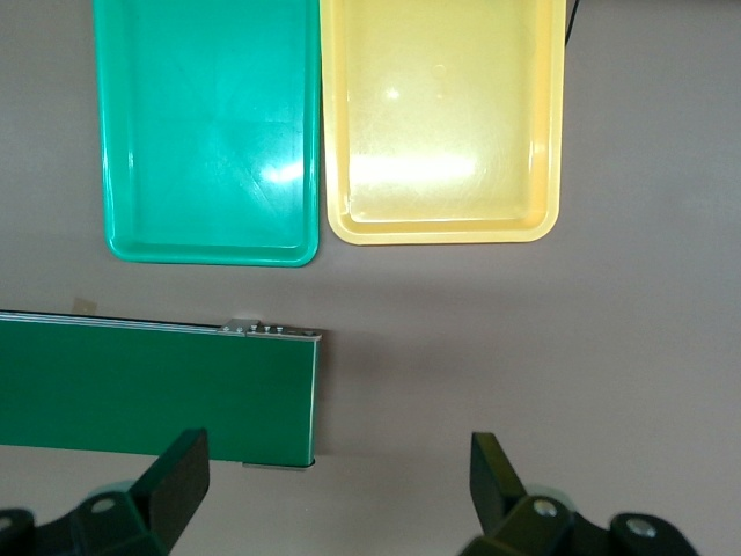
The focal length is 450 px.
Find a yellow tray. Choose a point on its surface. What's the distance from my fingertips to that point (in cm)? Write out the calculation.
Where the fingertips would meet: at (343, 443), depth ≈ 16.4 cm
Yellow tray: at (444, 89), depth ≈ 51.8 cm
Ahead = object depth - fingertip depth = 51.8 - 16.4 = 35.4 cm
Right of the fingertips ≈ 9.3 cm
Down from the fingertips ≈ -28.0 cm
Distance = √(ahead² + right² + down²) = √(35.4² + 9.3² + (-28.0)²) = 46.1 cm
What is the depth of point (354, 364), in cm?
56.4
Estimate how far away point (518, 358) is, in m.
0.559
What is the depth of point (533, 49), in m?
0.510
